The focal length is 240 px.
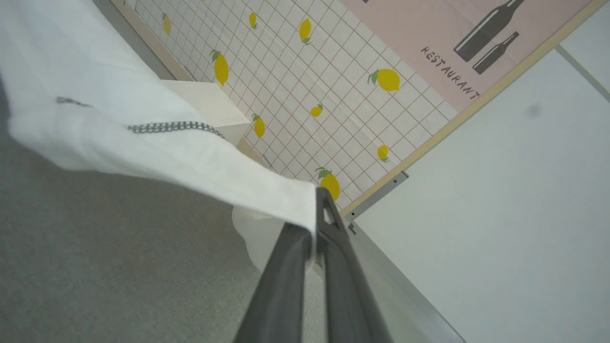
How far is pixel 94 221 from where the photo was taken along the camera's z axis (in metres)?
0.189

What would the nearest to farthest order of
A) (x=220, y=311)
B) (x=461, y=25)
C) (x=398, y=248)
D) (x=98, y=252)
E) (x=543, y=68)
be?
(x=98, y=252)
(x=220, y=311)
(x=461, y=25)
(x=543, y=68)
(x=398, y=248)

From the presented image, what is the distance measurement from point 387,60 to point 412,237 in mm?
626

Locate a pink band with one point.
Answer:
[428, 29]

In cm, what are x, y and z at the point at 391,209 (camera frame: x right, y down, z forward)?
(32.8, 14.4, 88.0)

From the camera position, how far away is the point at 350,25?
624mm

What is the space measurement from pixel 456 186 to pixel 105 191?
2.866ft

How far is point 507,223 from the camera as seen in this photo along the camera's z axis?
719 millimetres

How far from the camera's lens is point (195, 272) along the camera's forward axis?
21.3cm

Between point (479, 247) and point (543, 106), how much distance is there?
0.466 meters

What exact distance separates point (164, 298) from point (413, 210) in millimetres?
832

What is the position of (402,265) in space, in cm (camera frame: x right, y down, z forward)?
(39.0, 37.1, 92.0)

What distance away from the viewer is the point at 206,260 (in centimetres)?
22.6

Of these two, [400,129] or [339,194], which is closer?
[400,129]

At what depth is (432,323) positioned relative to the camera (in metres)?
0.947

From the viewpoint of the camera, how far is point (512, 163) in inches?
26.50

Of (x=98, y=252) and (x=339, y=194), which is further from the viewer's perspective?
(x=339, y=194)

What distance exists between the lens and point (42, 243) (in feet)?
0.520
